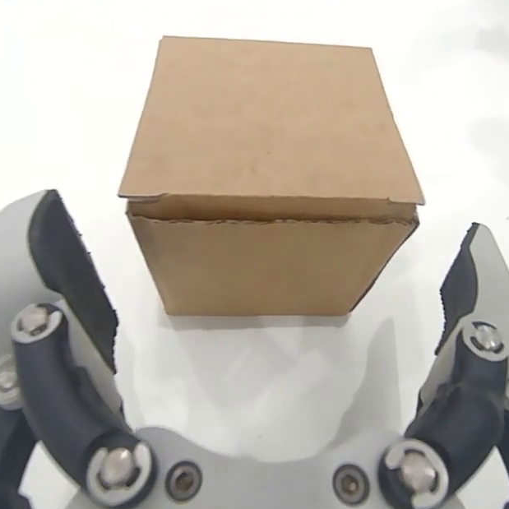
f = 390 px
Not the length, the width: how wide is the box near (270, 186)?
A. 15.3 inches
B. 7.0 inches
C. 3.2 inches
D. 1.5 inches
C
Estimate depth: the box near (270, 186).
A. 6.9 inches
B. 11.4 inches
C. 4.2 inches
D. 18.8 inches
C
